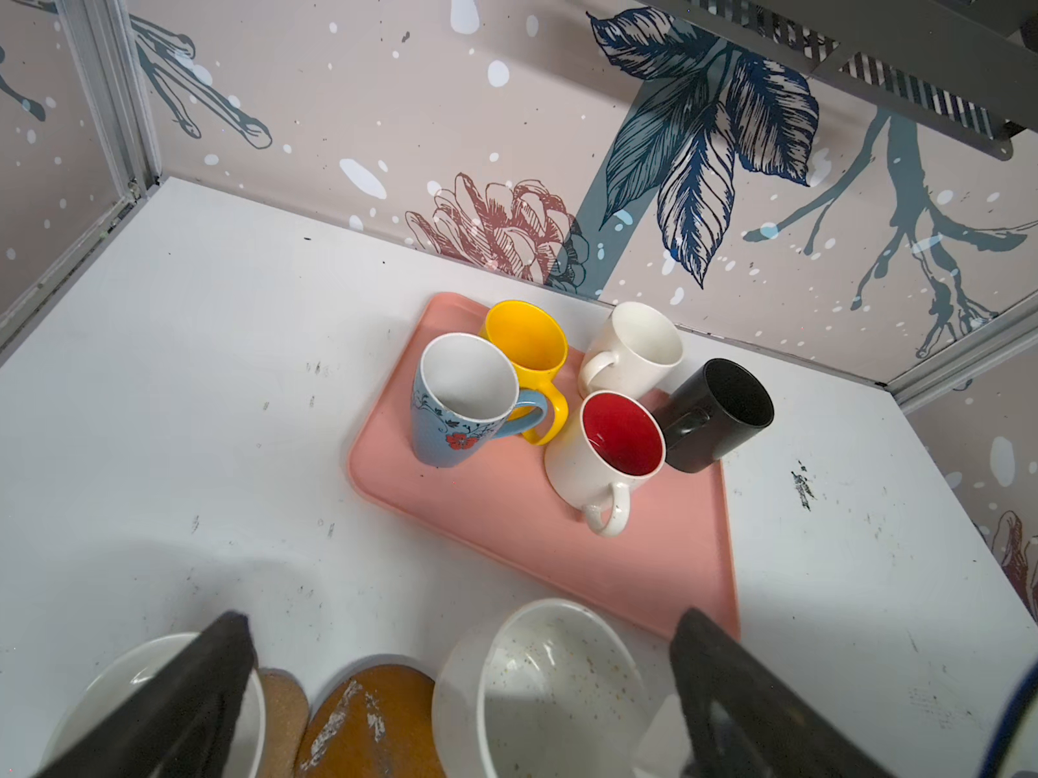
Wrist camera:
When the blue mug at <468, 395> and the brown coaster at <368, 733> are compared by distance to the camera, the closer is the brown coaster.
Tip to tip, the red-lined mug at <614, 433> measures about 11.1 centimetres.
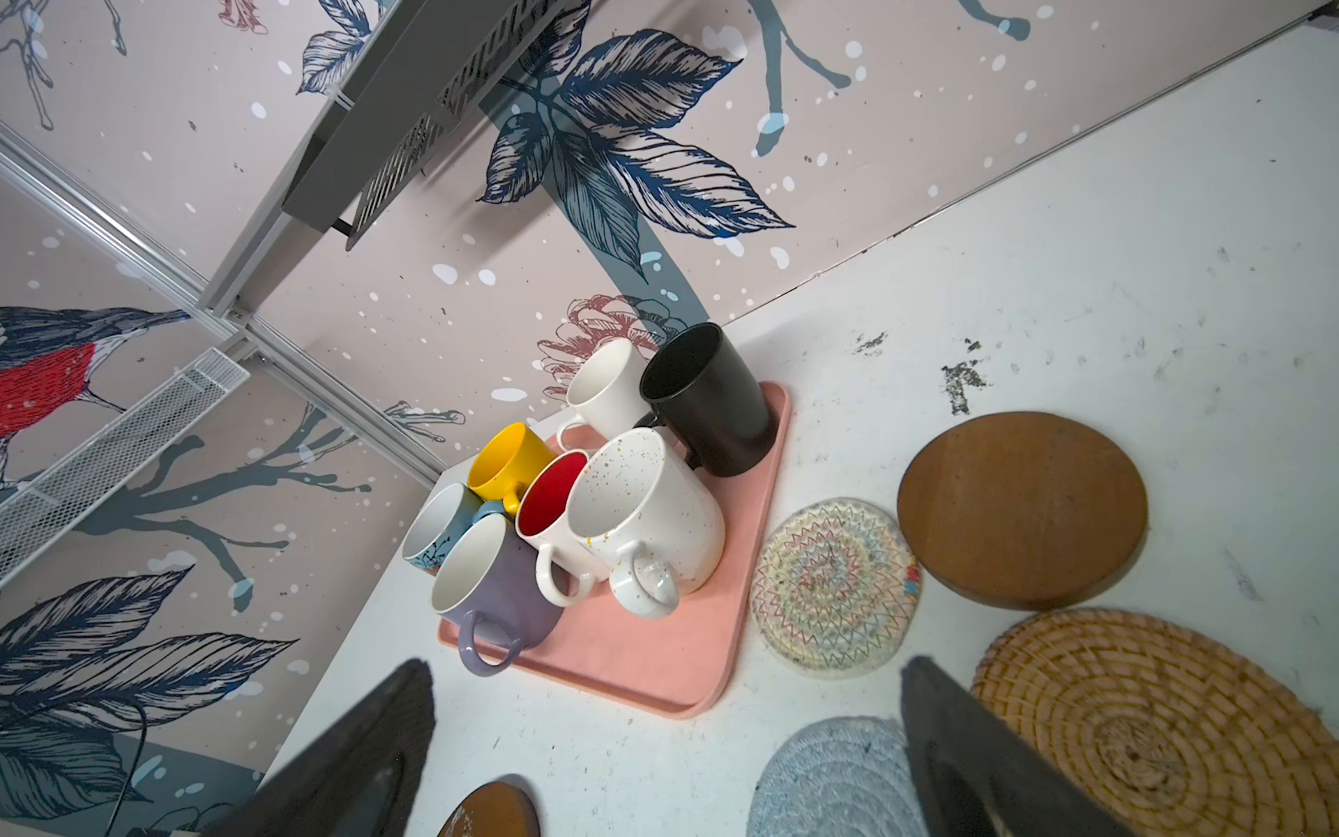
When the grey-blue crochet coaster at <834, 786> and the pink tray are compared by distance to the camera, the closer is the grey-blue crochet coaster.
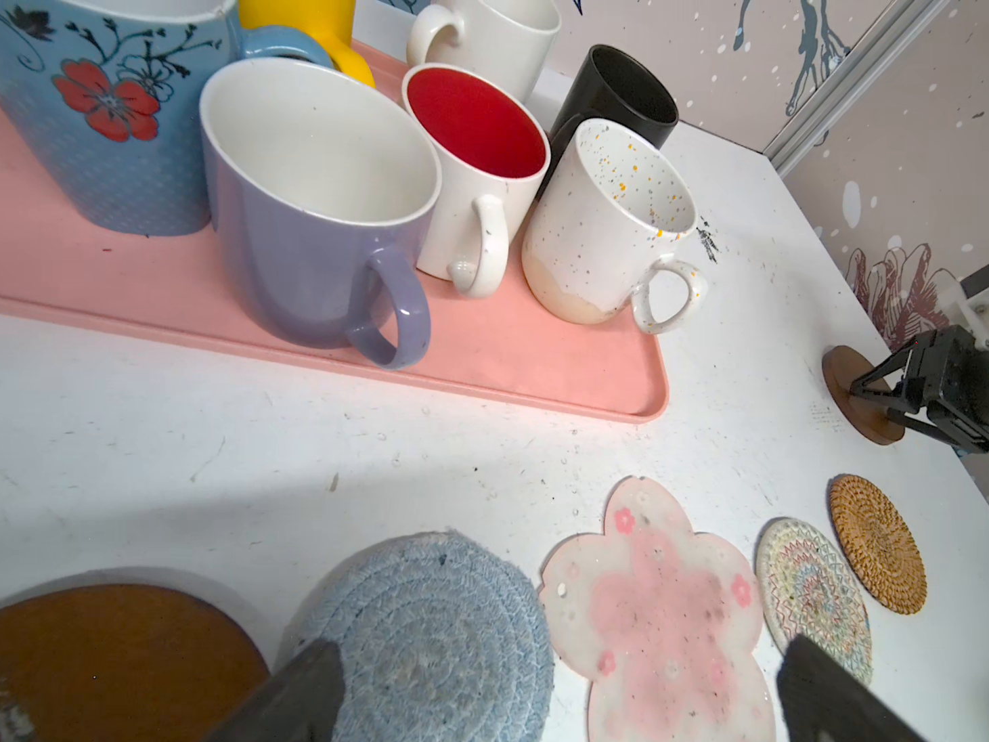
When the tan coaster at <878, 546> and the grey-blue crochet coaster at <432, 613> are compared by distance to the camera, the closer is the grey-blue crochet coaster.
